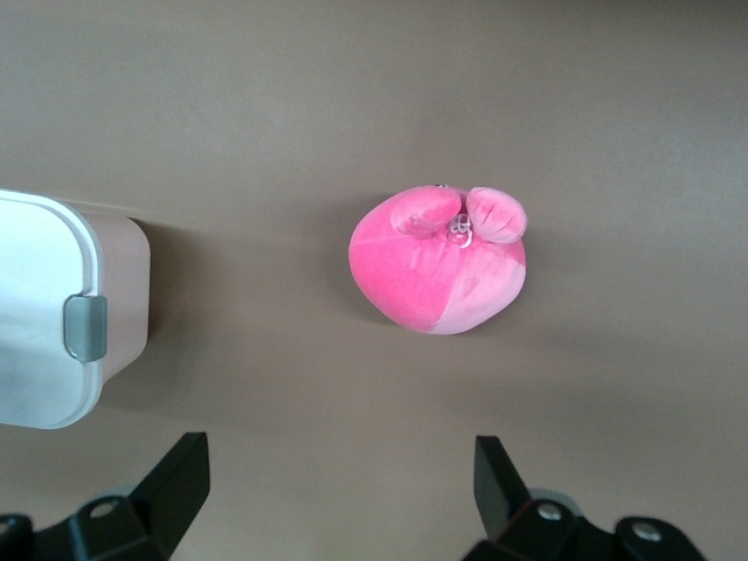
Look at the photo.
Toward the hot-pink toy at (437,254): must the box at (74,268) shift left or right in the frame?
right
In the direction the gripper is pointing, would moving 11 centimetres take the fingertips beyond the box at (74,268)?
no
